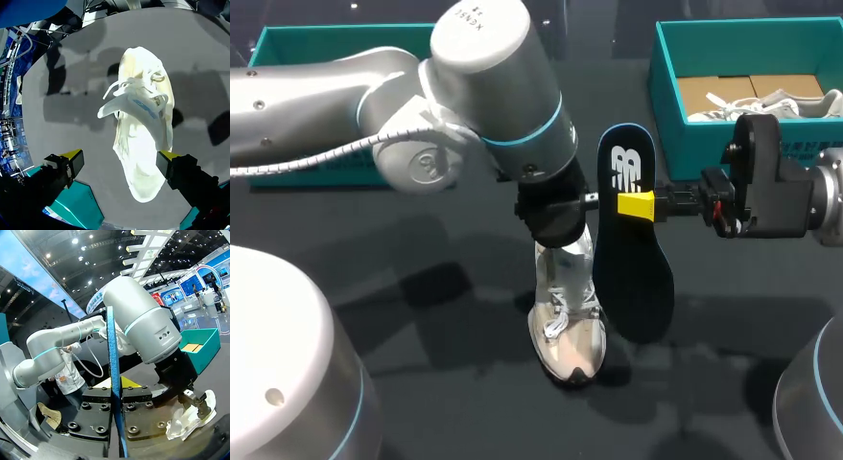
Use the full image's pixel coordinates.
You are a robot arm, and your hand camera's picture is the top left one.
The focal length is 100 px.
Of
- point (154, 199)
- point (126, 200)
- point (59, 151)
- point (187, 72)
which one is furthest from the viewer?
point (59, 151)

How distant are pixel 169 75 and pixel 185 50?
87mm

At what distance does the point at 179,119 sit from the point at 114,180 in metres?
0.253

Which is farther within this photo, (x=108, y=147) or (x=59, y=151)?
(x=59, y=151)

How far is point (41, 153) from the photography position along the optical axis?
43.4cm

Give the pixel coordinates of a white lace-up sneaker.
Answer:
[142,139]

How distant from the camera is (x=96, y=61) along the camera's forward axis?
0.826 ft

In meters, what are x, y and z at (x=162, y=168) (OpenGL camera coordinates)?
(0.044, -0.052, -0.081)

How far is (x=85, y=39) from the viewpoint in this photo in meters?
0.263

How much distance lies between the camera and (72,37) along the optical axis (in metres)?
0.287

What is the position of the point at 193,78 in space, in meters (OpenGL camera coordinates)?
(0.173, 0.083, -0.166)

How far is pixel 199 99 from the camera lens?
0.544 ft

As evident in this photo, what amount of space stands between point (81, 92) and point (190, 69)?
0.294 metres

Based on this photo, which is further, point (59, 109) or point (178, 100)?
point (59, 109)

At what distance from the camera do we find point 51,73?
33.6 cm

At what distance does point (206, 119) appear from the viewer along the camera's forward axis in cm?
16.2

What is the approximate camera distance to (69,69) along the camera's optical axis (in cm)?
29.3

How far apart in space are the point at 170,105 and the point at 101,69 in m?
0.190
